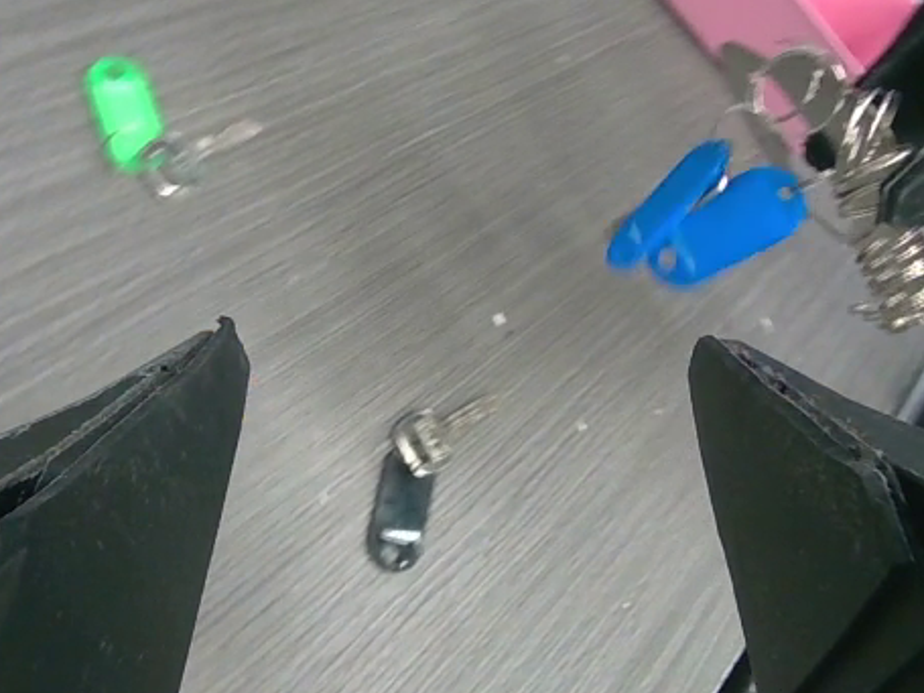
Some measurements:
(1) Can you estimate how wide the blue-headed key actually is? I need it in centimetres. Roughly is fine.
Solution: About 4 centimeters across.
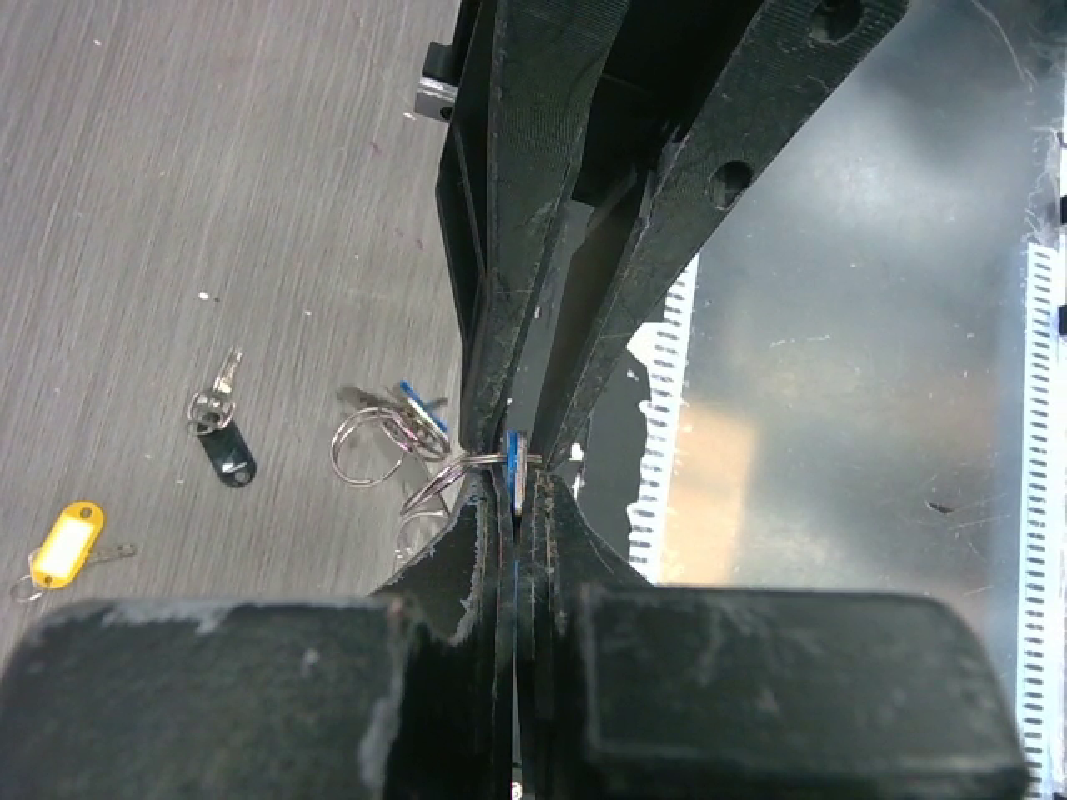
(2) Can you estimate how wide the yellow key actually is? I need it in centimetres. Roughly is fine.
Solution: About 2 centimeters across.
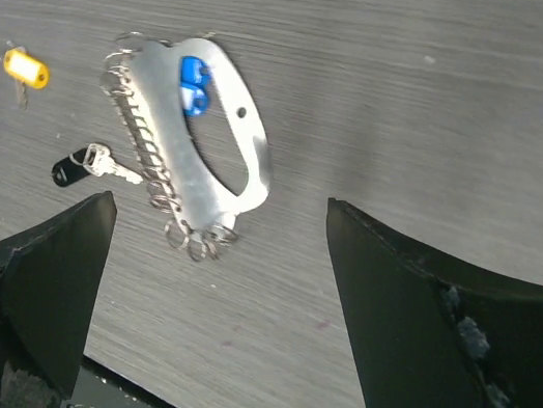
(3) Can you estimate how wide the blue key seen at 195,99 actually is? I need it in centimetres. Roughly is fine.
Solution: About 2 centimeters across.
